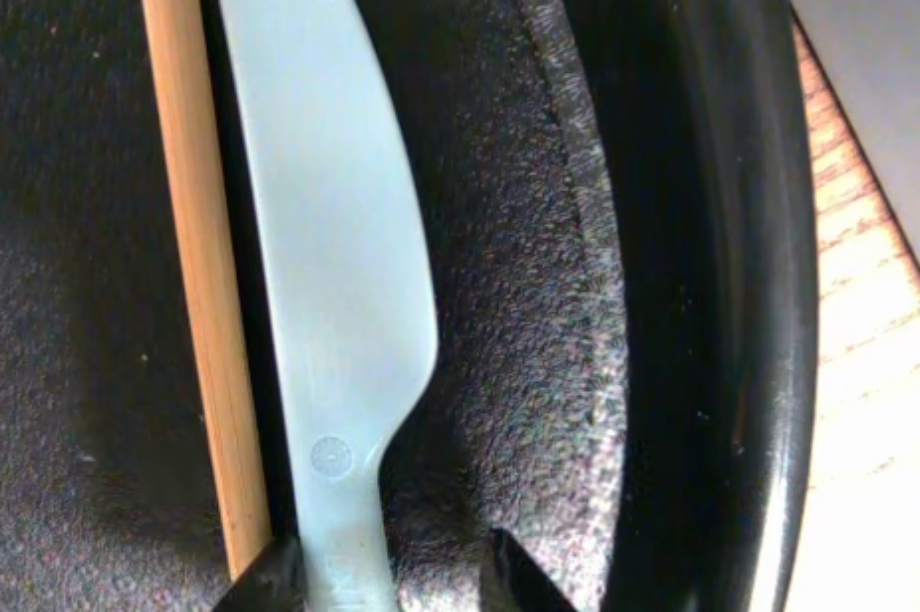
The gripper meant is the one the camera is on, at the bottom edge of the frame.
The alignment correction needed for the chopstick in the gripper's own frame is 1.0 inches left and 1.7 inches up.
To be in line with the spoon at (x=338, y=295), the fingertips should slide 0.3 inches left.
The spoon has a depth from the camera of 3.6 inches.
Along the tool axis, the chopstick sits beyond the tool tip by 0.6 inches.
